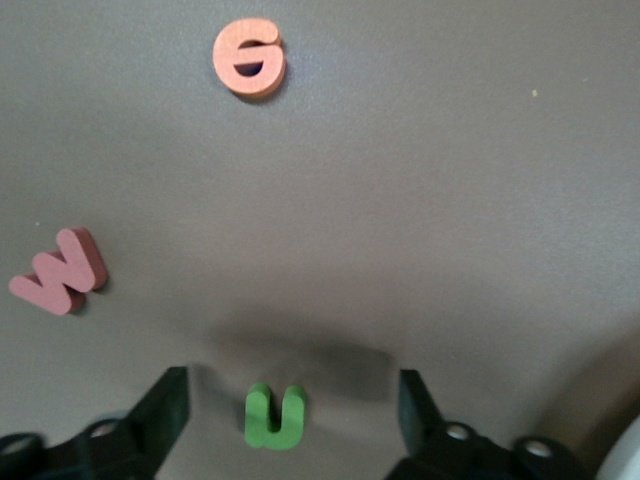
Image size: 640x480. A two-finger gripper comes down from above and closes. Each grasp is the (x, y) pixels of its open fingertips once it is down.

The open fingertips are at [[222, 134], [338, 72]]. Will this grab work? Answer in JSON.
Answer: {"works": false, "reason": "slips"}

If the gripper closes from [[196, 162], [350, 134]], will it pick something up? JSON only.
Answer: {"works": false, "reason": "misses"}

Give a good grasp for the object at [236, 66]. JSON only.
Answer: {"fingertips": [[199, 98], [308, 22]]}

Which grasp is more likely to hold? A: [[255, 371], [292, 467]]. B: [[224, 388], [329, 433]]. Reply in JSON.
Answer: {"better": "B", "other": "slips"}

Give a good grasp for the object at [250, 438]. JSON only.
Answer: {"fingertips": [[223, 410], [331, 417]]}

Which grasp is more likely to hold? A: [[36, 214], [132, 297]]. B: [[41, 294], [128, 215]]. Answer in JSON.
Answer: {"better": "A", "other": "finger_hits_object"}

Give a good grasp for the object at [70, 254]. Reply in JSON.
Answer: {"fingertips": [[11, 312], [116, 234]]}

